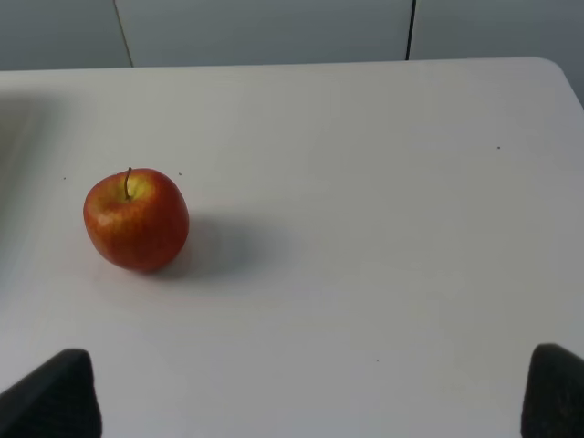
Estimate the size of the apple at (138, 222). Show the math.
Actual span ≈ 8.1 cm
Edges: (119, 173), (156, 268)
Span in pixels = √((156 - 119)² + (268 - 173)²) = 102 px
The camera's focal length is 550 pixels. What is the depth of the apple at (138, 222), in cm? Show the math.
Depth = focal length · actual span / span in pixels = 550 · 8.1 / 102 = 43.7 cm
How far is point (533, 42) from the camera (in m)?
0.748
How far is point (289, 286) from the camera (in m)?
0.457
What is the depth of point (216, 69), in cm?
66.0
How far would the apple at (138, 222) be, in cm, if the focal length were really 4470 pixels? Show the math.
Depth = focal length · actual span / span in pixels = 4470 · 8.1 / 102 = 355.0 cm
